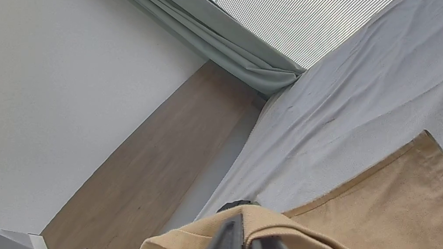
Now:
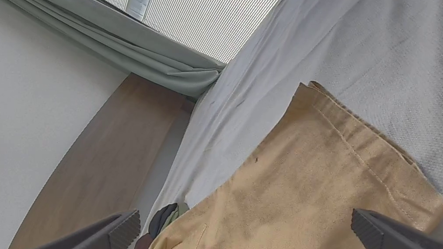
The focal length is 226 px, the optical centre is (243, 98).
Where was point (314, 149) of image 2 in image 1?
[422, 196]
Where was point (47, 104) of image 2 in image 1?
[127, 77]
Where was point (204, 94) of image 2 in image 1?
[277, 94]
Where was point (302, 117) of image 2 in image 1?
[411, 162]
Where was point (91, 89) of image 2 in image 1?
[169, 69]
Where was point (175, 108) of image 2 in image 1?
[246, 102]
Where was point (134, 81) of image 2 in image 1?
[211, 68]
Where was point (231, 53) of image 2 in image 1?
[309, 58]
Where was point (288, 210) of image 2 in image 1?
[394, 243]
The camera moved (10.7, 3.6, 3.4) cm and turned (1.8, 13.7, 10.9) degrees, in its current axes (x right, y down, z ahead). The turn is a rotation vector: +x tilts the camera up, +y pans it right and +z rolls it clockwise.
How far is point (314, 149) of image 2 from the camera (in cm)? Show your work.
Same point in image 1: (422, 196)
Lens distortion: too large to triangulate
Depth ≈ 23.1 cm
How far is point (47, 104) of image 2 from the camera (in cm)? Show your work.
Same point in image 1: (127, 77)
Lens distortion: too large to triangulate
Depth ≈ 95.9 cm
